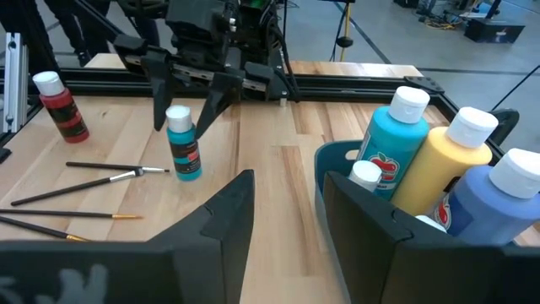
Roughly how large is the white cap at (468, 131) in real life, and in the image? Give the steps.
True size ~ 3.1 cm
Edges: (460, 144), (482, 111)
Size in the image = sqrt((482 - 460)**2 + (144 - 111)**2) = 40 px
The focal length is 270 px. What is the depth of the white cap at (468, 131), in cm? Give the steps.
Depth = focal length * true size / size in the image = 270 * 3.1 / 40 = 20.9 cm
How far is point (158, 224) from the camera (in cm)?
31.0
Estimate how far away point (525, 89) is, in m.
2.527
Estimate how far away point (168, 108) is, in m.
0.309
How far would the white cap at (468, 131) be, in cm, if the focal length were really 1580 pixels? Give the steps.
Depth = focal length * true size / size in the image = 1580 * 3.1 / 40 = 122.5 cm
